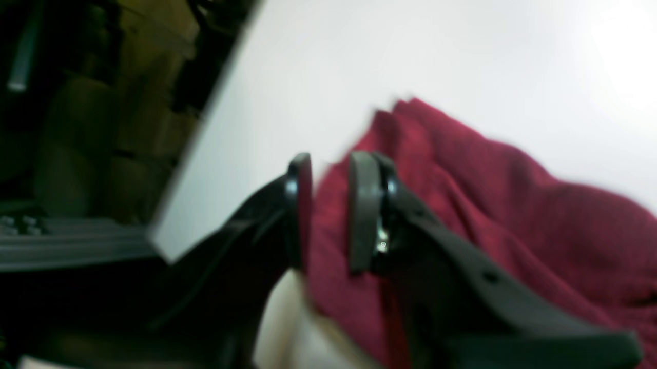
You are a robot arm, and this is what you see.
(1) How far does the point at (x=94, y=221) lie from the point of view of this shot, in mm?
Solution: 462
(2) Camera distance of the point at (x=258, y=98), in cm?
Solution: 24.4
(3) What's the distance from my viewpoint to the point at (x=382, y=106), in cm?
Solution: 18.7
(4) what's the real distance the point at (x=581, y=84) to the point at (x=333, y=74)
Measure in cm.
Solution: 14.7
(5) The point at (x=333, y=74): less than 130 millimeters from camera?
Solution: nope
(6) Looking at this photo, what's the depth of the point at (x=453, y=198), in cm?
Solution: 14.2
